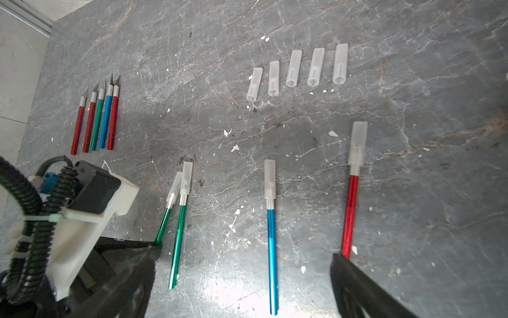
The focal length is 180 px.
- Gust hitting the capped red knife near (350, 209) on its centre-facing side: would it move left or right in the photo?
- right
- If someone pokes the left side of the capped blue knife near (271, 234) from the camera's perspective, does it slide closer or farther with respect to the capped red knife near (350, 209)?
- closer
